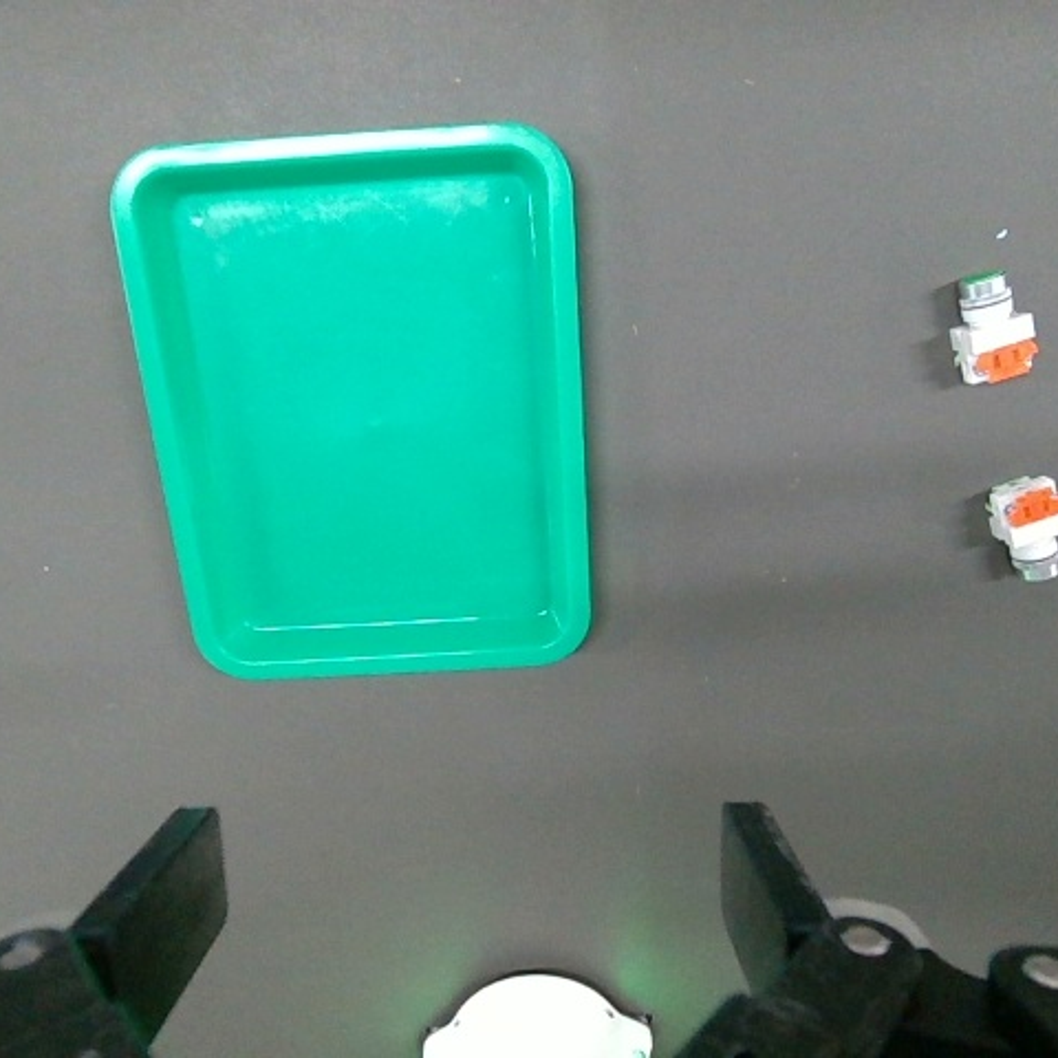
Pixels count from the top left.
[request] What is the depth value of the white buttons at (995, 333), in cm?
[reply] 50.4 cm
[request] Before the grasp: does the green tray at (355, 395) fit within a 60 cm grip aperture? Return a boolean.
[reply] true
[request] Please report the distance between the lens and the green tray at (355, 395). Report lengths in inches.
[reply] 21.4 in
